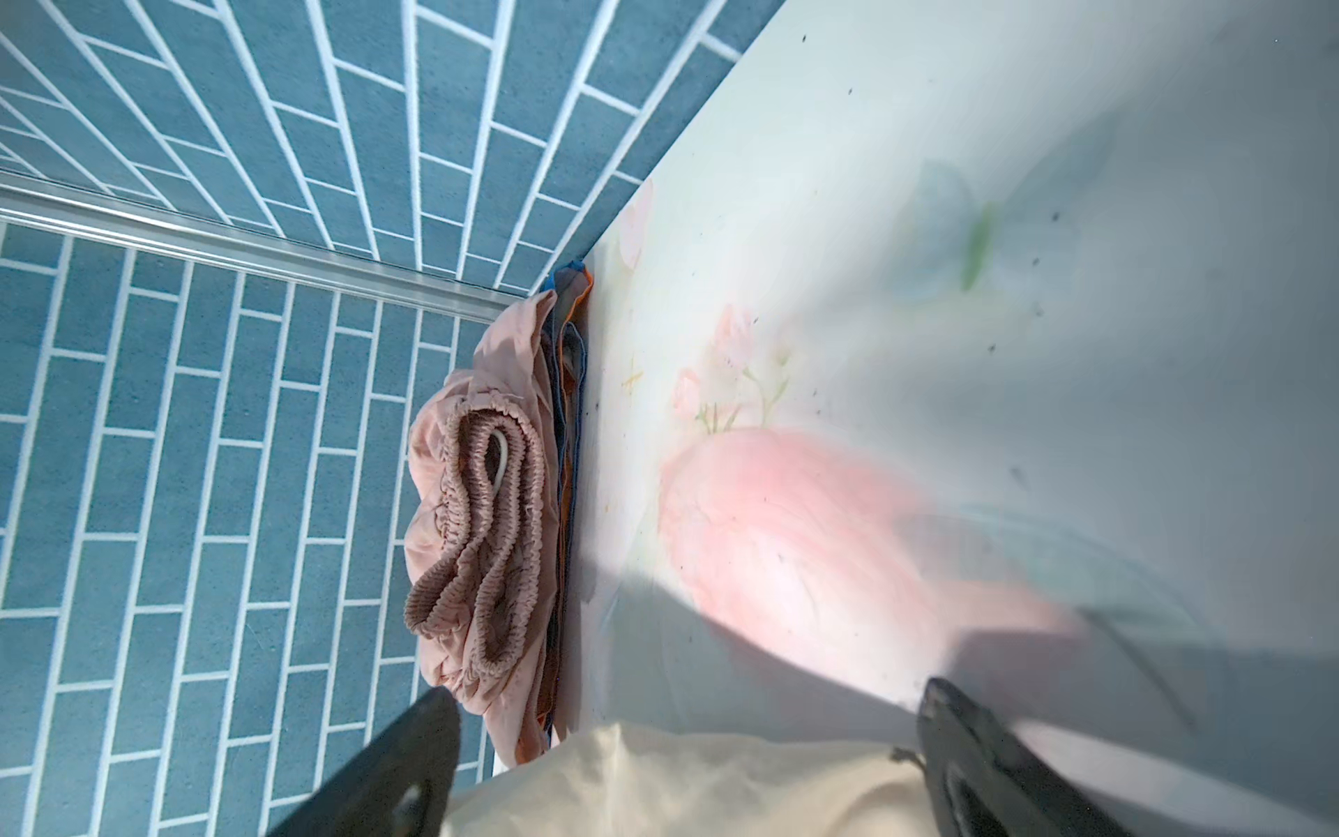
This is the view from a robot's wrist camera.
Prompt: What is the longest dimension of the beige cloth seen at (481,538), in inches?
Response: Maybe 11.0 in.

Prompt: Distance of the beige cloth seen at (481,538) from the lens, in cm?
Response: About 29.3 cm from the camera.

